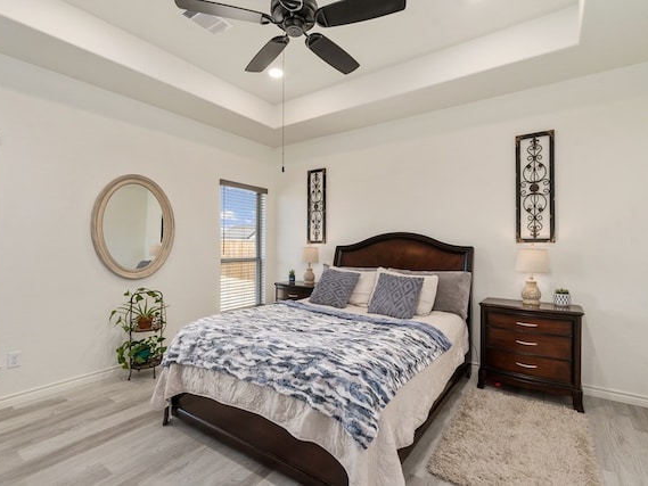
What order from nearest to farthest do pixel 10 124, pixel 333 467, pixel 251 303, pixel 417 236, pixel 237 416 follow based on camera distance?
1. pixel 333 467
2. pixel 237 416
3. pixel 10 124
4. pixel 417 236
5. pixel 251 303

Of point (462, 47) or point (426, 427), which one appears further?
point (462, 47)

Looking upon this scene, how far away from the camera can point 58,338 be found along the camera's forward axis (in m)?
3.25

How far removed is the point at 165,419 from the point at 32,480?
77 centimetres

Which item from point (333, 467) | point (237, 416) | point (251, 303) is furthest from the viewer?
point (251, 303)

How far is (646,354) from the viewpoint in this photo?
2905mm

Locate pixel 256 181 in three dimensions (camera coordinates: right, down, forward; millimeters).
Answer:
(-955, -877, 5151)

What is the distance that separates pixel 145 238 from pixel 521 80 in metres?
4.04

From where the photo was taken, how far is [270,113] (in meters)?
4.54

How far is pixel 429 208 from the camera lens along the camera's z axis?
400 centimetres

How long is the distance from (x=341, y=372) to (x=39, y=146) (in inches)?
127

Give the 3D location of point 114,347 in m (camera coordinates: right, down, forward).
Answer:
(-2.10, 1.05, 3.65)

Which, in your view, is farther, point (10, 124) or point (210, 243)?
point (210, 243)

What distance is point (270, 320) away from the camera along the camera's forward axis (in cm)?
289

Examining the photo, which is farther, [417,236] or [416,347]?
[417,236]

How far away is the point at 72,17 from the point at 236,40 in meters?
1.23

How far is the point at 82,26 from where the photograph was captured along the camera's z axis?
286cm

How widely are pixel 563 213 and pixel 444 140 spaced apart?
1.39m

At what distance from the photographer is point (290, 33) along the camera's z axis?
7.76 feet

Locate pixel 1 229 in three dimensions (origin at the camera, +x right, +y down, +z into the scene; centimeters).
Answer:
(-257, -11, 292)

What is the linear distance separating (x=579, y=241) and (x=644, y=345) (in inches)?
38.0

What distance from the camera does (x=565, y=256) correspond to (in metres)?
3.24

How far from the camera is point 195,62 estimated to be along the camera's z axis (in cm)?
361
